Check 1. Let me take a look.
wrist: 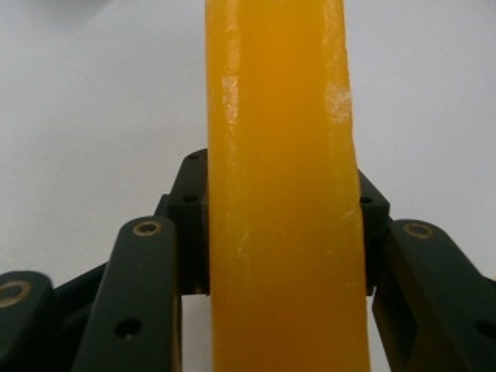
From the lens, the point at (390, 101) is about 177 mm away.
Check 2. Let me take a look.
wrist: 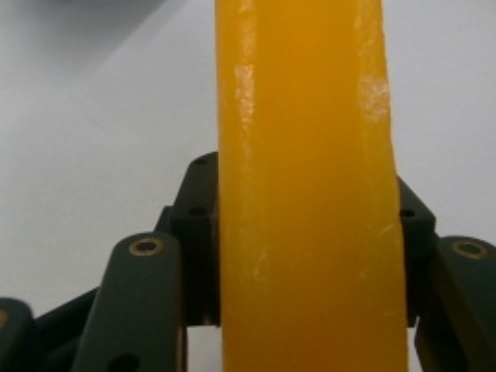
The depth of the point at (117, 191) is 180 mm.
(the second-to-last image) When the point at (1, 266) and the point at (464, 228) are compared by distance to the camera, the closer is the point at (1, 266).
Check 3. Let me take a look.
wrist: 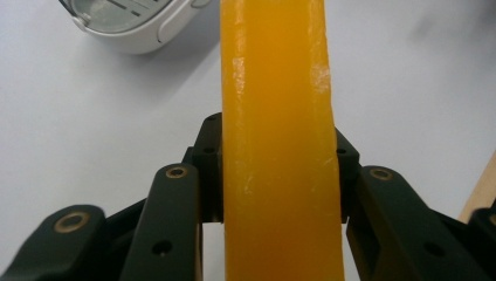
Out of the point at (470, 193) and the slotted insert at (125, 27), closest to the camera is the slotted insert at (125, 27).
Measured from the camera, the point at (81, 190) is 184 mm away.
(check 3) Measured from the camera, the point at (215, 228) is 183 mm away.
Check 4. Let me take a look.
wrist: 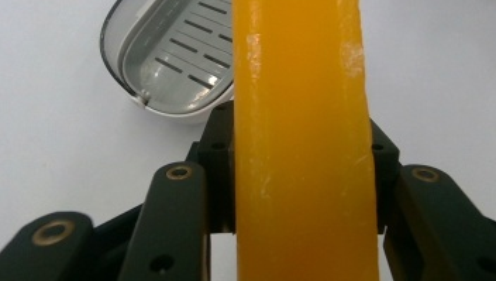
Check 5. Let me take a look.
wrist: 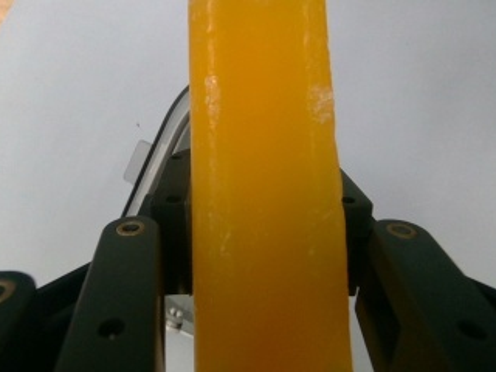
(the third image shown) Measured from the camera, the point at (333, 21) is 225 mm away.
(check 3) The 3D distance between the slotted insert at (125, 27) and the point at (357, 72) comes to 180 mm.
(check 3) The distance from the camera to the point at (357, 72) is 216 mm.
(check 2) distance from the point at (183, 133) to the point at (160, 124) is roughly 12 mm
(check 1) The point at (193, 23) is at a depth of 172 mm.
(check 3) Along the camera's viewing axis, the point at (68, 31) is 211 mm out.
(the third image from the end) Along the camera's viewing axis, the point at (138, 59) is 208 mm out.
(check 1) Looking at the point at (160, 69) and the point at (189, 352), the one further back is the point at (160, 69).
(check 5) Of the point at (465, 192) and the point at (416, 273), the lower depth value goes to the point at (416, 273).
